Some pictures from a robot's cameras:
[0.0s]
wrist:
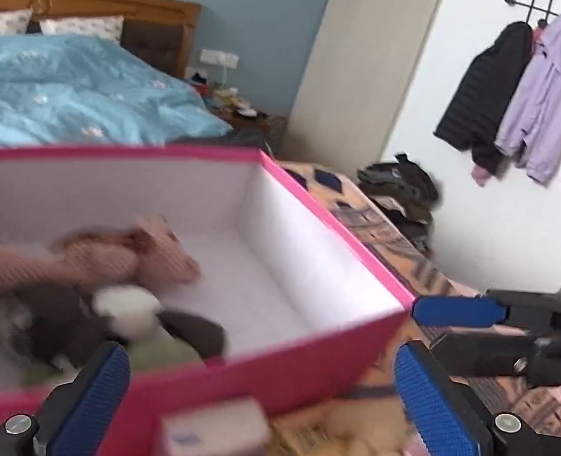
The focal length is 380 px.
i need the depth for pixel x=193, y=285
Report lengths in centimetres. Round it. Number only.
34
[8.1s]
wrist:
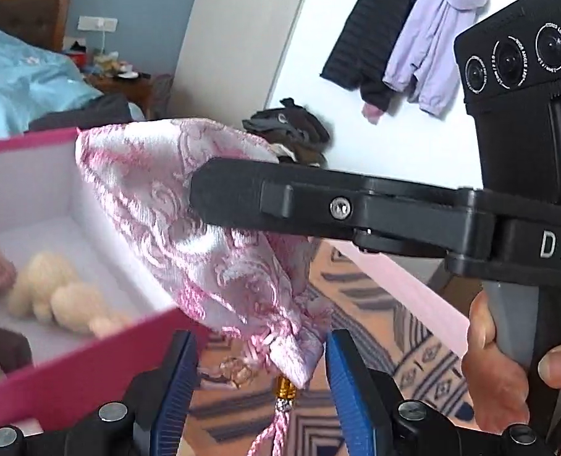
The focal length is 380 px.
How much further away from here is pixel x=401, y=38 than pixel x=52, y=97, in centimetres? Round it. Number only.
36
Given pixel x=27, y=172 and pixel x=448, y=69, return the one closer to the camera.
pixel x=27, y=172
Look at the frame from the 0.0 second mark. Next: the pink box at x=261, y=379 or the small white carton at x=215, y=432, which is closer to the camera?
small white carton
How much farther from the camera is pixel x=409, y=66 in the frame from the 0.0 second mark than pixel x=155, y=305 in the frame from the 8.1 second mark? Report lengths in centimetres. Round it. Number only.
152
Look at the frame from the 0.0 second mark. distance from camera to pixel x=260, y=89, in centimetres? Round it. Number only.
244
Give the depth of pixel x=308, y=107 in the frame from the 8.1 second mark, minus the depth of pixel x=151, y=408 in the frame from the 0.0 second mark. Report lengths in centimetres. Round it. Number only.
166
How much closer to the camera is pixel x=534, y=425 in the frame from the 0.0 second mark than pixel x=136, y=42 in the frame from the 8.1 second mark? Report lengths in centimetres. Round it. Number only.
177
